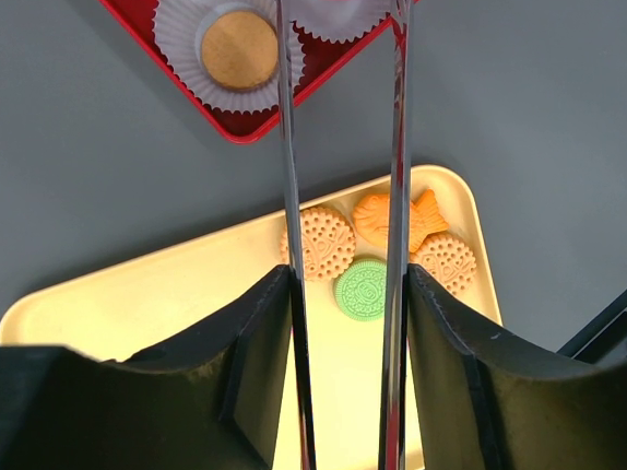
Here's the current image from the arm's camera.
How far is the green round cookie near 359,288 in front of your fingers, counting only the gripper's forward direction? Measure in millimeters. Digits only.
68
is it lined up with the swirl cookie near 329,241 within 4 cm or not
No.
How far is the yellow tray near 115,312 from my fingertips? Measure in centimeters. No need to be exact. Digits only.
20
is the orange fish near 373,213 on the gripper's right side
Yes.
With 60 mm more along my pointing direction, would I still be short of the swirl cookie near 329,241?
Yes.
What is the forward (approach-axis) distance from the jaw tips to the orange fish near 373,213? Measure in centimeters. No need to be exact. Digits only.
9
